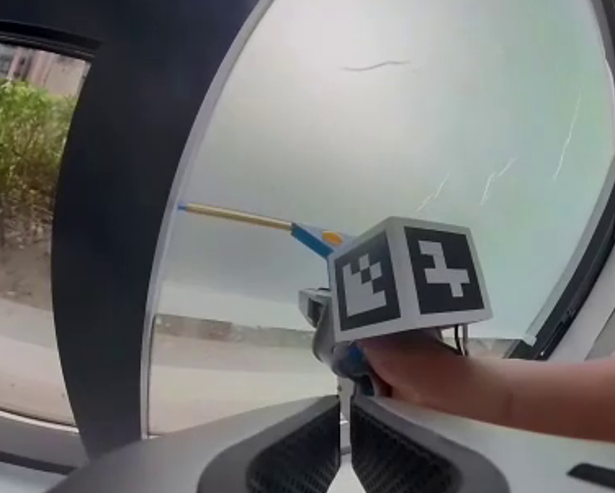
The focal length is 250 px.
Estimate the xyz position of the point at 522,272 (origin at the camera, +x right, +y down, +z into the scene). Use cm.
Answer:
(73.9, 7.3, 66.5)

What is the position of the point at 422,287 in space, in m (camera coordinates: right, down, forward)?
(0.061, 0.021, 0.120)

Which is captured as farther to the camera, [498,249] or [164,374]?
[498,249]

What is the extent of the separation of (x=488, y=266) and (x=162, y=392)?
827mm

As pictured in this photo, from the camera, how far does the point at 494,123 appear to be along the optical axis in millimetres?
376

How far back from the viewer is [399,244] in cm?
12.9

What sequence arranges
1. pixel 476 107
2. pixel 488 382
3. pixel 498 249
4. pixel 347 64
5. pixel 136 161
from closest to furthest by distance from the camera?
pixel 488 382 < pixel 136 161 < pixel 347 64 < pixel 476 107 < pixel 498 249

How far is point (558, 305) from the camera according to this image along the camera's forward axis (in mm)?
900

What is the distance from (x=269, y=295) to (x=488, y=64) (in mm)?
540

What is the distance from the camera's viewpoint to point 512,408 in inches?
4.15

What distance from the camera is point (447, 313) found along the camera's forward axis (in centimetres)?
11.8

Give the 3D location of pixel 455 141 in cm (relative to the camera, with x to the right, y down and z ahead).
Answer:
(24.2, -18.4, 36.2)

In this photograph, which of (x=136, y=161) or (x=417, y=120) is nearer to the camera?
(x=136, y=161)

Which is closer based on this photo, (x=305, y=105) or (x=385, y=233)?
(x=385, y=233)

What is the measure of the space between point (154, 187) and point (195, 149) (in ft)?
0.28

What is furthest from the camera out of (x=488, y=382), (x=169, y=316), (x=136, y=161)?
(x=169, y=316)

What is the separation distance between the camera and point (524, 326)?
93.5 centimetres

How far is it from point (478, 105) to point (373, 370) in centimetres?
46.2

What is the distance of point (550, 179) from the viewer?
52.3 cm

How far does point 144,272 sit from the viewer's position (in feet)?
0.70

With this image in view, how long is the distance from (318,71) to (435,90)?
0.615 feet

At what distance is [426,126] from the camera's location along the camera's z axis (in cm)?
33.4

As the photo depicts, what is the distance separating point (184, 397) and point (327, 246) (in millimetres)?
467
